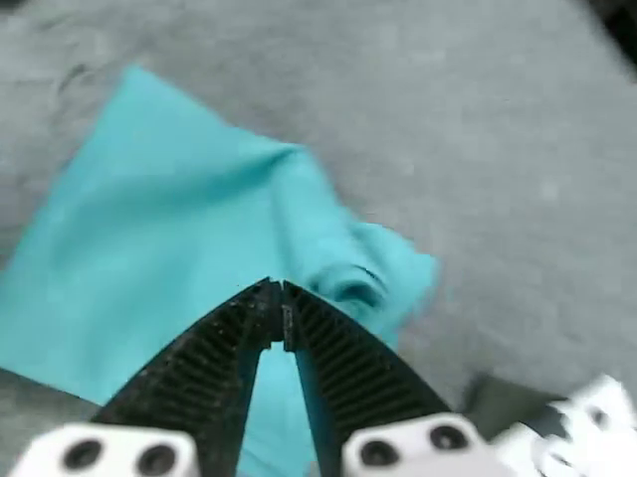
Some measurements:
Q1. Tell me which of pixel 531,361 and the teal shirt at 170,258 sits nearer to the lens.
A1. I'd say the teal shirt at 170,258.

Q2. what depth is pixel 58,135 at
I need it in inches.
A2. Pixel 58,135 sits about 9.1 inches away.

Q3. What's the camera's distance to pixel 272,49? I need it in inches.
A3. Close to 9.9 inches.

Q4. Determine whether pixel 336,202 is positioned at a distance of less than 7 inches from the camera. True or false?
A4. false

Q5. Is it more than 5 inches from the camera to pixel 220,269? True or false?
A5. true

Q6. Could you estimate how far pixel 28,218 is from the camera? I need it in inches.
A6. 8.5 inches or so.

